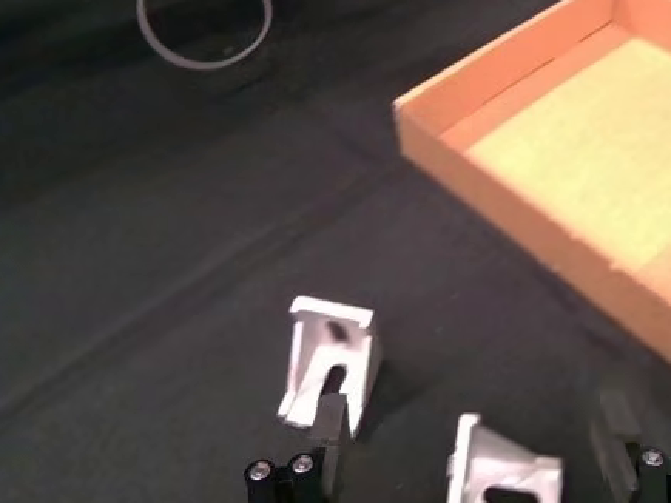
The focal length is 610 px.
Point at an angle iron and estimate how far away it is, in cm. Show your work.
Location: (502, 483)
Endpoints: (447, 473), (561, 480)
Span in the image = sqrt((561 - 447)**2 + (480 - 473)**2) = 114 px
Actual span ~ 4.5 cm
Depth = focal length * actual span / span in the image = 610 * 4.5 / 114 = 24.1 cm
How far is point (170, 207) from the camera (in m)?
0.35
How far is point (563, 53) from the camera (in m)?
0.42
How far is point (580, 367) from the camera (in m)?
0.27
